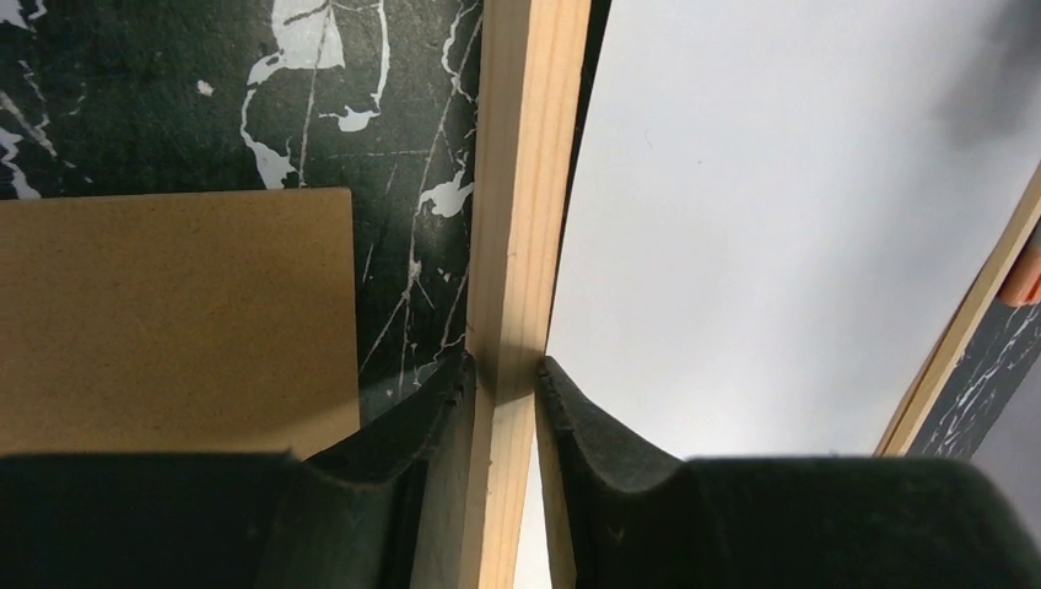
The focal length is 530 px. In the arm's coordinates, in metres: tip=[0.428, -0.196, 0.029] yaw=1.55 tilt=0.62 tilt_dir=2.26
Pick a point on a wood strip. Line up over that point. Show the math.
Wood strip: pixel (533, 46)
Where the gripper would land: (502, 362)
Error right in the picture: about 0.003 m
Error up in the picture: about 0.081 m
Picture right, in the arm's axes = (cos(yaw), sin(yaw)) = (cos(1.55), sin(1.55)) = (0.021, 1.000)
Picture up, in the arm's axes = (-sin(yaw), cos(yaw)) = (-1.000, 0.021)
Move = error right * picture right + error up * picture up = 0.003 * (0.021, 1.000) + 0.081 * (-1.000, 0.021) = (-0.081, 0.005) m
Target = tip + move = (0.428, -0.196) + (-0.081, 0.005) = (0.347, -0.191) m
Length of the move = sqrt((-0.081)^2 + 0.005^2) = 0.081 m
Lined up before the move (within 0.02 m)? 0.081 >= 0.02, so no
